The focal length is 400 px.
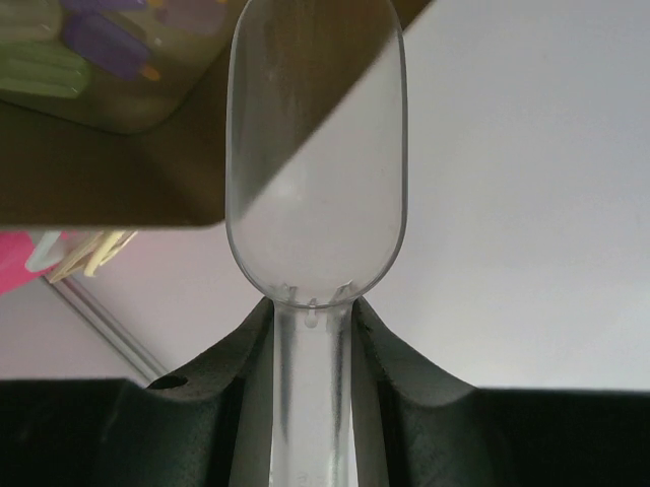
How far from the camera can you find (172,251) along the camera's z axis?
24.26 inches

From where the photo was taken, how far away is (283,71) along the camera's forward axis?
120mm

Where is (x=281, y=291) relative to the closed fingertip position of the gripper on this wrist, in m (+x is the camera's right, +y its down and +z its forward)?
(-0.010, -0.006, -0.026)

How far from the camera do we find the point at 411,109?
0.426m

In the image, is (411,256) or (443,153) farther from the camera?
(411,256)

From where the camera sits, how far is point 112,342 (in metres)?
0.701

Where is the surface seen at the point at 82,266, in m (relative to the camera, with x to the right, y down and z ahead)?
(-0.247, 0.020, 0.401)

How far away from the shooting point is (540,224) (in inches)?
16.92

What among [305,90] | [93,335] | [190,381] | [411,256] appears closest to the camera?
[190,381]

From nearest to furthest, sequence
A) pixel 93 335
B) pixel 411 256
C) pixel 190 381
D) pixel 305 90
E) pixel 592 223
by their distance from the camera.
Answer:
1. pixel 190 381
2. pixel 305 90
3. pixel 592 223
4. pixel 411 256
5. pixel 93 335

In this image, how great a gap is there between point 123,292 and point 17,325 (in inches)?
6.10

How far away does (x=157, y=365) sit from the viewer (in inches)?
29.02

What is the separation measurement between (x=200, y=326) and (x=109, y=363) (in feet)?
0.607

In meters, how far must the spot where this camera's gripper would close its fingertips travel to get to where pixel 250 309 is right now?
0.485

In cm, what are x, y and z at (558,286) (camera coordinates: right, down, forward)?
(26.5, 4.5, 44.8)

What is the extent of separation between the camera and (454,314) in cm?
50.4

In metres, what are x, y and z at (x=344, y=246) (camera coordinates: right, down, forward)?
(0.006, 0.000, 0.124)

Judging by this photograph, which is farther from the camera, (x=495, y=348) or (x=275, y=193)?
(x=495, y=348)

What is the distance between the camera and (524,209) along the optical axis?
429 mm

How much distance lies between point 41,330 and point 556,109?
77.8cm

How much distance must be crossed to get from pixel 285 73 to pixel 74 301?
2.381 ft

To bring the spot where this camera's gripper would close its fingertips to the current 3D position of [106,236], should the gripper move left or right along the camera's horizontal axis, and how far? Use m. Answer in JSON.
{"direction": "left", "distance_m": 0.187}

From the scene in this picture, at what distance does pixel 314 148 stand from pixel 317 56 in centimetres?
2.8

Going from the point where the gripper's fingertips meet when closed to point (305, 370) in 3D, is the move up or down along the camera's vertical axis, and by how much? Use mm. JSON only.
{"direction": "down", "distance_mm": 18}

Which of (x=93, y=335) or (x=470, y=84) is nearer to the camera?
(x=470, y=84)

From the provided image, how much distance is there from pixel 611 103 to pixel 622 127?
25 mm

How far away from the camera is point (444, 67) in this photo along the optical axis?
399mm
